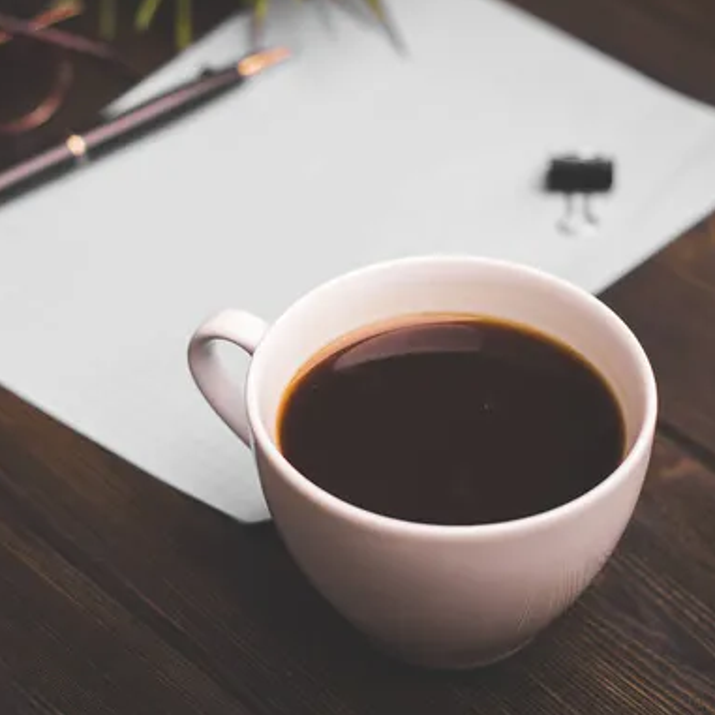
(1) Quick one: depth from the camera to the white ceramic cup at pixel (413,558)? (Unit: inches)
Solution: 20.1 inches
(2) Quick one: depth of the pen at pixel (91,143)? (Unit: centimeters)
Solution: 71.1 centimeters
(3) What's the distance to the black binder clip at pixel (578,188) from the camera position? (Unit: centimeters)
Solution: 68.6 centimeters
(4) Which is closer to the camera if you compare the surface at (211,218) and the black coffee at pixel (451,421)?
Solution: the black coffee at pixel (451,421)
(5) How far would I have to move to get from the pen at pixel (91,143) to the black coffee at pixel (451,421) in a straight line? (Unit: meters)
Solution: 0.207 meters
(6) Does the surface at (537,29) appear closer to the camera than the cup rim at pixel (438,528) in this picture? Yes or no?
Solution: no
